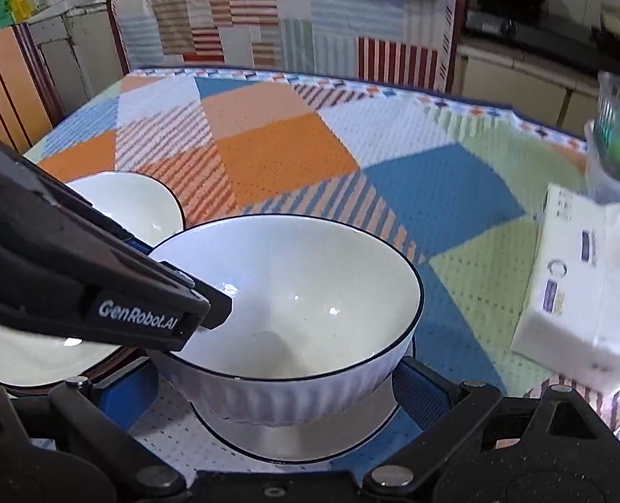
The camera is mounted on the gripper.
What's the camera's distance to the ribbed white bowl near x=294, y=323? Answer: The camera is 14.8 centimetres from the ribbed white bowl near x=294, y=323.
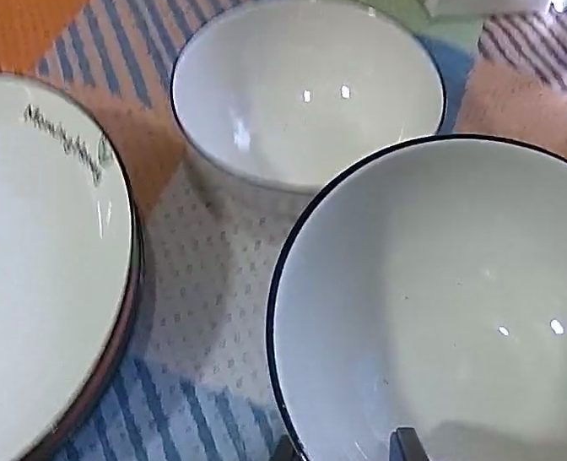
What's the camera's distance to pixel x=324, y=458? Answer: The camera is 13.7 centimetres from pixel x=324, y=458.
